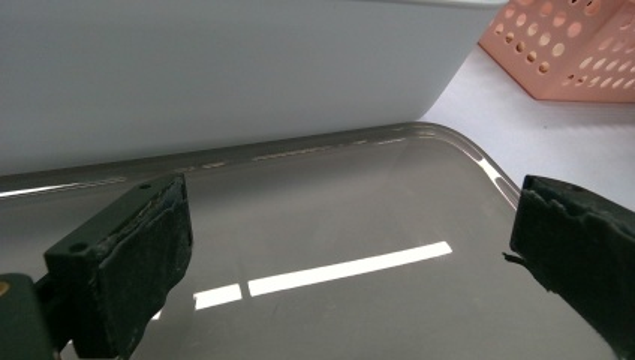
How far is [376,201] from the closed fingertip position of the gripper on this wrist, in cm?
4.6

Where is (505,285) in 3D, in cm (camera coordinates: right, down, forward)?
(8.2, 4.6, 14.1)

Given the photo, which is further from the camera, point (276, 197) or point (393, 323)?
point (276, 197)

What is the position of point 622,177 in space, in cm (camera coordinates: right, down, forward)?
(21.3, -0.2, 22.5)

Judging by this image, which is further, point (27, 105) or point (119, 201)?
point (27, 105)

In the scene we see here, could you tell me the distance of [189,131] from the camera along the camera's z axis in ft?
0.428

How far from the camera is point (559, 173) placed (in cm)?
21.2

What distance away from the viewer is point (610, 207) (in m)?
0.065

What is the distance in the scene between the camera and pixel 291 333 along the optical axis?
0.357 ft

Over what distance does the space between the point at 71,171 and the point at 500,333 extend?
0.178m

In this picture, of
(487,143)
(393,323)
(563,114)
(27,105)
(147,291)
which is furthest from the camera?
(563,114)

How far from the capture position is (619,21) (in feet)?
0.702

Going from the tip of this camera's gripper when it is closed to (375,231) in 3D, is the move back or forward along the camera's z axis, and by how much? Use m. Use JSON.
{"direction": "forward", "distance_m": 0.031}

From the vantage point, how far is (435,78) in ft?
0.564

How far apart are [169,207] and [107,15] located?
0.183 feet

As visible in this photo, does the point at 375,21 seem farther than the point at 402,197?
No

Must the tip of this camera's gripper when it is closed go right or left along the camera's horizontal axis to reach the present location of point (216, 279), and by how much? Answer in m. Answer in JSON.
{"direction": "left", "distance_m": 0.045}

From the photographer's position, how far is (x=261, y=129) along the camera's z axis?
147 mm

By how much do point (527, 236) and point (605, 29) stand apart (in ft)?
0.761

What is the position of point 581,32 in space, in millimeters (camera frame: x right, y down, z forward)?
(188, -105, 230)

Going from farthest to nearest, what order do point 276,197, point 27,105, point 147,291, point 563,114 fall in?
point 563,114, point 276,197, point 27,105, point 147,291

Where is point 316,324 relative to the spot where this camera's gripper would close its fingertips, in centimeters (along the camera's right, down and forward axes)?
(-1.0, 4.8, 0.1)

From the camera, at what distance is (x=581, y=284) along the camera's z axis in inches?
2.56

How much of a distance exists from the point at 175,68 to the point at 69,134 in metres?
0.044

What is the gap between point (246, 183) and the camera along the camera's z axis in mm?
142

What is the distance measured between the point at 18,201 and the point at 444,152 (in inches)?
7.67

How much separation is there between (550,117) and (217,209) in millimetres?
266
